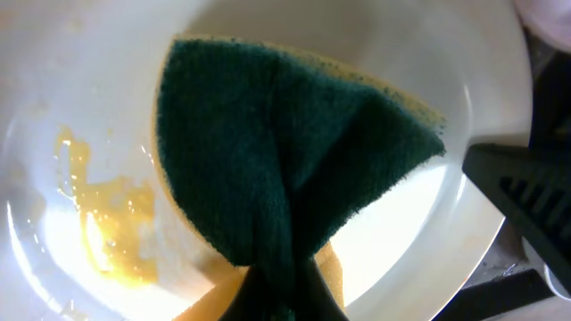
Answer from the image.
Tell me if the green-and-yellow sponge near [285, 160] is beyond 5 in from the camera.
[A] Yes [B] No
B

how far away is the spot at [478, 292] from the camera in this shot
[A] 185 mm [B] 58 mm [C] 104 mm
A

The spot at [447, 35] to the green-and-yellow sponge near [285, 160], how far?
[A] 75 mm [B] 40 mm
A

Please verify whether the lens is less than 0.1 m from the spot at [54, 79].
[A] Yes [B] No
A

